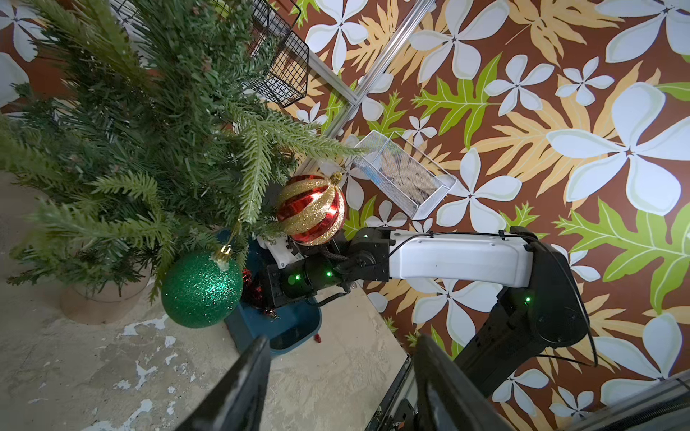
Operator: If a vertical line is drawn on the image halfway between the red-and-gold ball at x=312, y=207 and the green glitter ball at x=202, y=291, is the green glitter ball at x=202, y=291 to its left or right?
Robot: left
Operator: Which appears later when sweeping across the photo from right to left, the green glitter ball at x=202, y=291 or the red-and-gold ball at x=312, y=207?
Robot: the green glitter ball
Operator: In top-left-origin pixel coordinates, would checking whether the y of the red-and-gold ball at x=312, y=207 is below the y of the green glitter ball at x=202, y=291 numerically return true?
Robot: yes
